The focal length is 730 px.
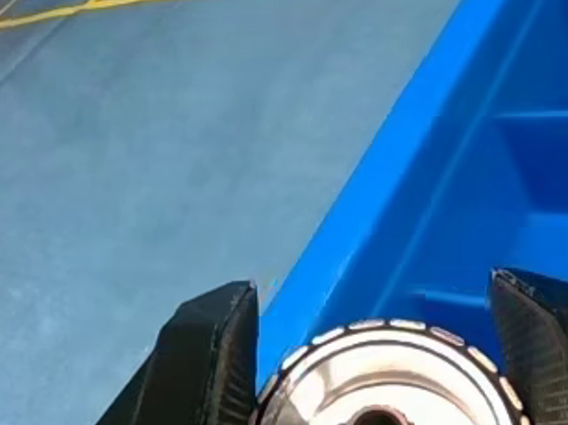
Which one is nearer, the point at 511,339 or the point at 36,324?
the point at 511,339

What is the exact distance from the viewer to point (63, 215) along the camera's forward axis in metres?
0.34

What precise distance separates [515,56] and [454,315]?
7.8 cm

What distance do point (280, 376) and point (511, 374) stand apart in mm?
31

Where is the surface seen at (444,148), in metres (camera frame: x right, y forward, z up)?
(0.037, 0.165, 0.014)

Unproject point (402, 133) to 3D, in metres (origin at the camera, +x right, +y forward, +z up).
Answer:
(0.027, 0.164, 0.018)

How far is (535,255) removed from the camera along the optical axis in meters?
0.18

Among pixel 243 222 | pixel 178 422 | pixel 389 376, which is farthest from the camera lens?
pixel 243 222

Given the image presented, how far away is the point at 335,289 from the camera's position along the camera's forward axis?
13.7cm

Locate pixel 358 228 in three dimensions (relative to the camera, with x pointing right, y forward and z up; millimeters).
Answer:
(15, 146, -3)

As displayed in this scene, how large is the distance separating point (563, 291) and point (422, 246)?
0.07 m

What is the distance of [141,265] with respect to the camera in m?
0.28

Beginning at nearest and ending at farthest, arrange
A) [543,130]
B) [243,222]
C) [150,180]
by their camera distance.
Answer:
[543,130]
[243,222]
[150,180]

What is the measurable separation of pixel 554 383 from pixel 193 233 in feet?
0.68

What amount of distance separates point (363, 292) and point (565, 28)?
0.12 m

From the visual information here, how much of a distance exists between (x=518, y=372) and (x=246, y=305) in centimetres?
3.6

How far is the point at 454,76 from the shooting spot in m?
0.17

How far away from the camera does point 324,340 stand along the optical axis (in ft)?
0.33

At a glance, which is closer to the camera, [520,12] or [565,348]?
[565,348]

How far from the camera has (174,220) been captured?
0.29 m

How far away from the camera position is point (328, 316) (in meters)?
0.14

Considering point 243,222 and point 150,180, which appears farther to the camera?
point 150,180

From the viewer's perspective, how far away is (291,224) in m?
0.26
